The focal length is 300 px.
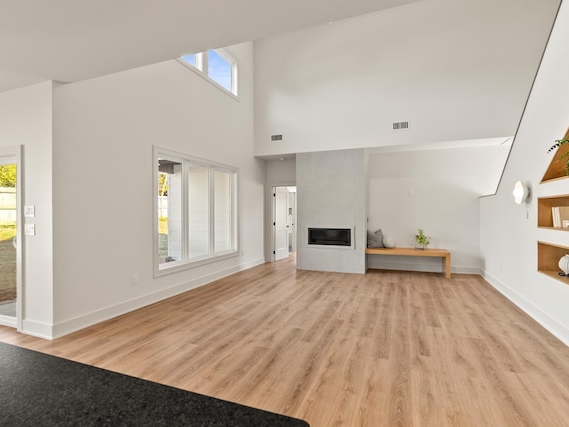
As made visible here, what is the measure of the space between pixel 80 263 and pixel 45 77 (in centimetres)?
194

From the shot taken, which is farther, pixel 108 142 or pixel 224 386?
pixel 108 142

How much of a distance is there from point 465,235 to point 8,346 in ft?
22.9

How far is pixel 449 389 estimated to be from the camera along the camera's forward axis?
2.10m

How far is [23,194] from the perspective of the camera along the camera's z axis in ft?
10.8

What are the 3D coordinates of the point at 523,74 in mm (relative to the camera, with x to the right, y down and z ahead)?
(4381, -2545, 5274)

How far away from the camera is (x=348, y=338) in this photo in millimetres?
2995

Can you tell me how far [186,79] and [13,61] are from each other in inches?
101

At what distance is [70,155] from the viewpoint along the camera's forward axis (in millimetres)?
3288

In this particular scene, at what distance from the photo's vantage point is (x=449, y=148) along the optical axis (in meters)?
6.19

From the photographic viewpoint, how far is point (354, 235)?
625cm

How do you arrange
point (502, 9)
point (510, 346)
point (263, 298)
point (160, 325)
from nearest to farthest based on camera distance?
point (510, 346), point (160, 325), point (263, 298), point (502, 9)

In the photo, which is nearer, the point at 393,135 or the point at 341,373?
the point at 341,373

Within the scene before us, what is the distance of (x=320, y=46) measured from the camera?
21.7 feet

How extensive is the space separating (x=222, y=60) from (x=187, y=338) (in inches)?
217

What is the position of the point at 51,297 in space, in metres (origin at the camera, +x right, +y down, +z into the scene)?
(-2.37, 0.86, 3.10)

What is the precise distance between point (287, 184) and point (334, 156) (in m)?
1.65

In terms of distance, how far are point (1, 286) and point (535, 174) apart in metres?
6.49

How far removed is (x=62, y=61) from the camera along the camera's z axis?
8.61 feet

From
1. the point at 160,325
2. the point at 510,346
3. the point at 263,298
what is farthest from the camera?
the point at 263,298

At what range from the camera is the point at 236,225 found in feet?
21.5

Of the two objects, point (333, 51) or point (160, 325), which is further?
point (333, 51)

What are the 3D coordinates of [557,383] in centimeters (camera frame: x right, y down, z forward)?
(204, 127, 214)
